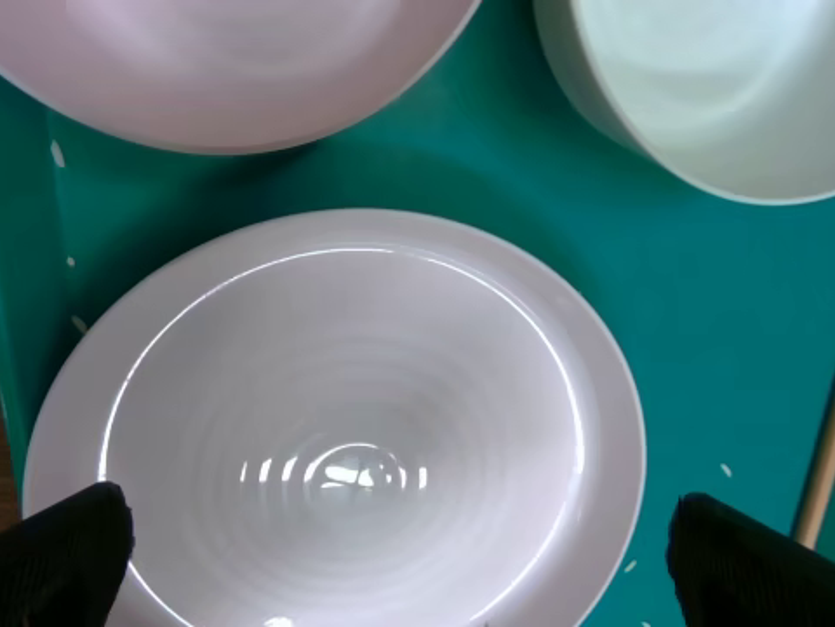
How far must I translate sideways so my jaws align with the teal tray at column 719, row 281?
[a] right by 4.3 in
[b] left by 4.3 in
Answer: [a] right by 4.3 in
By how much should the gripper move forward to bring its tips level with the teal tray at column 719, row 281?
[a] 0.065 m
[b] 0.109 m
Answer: [b] 0.109 m
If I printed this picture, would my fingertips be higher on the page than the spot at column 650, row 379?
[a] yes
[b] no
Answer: [b] no
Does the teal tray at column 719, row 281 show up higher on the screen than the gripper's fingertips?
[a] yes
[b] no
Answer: [a] yes
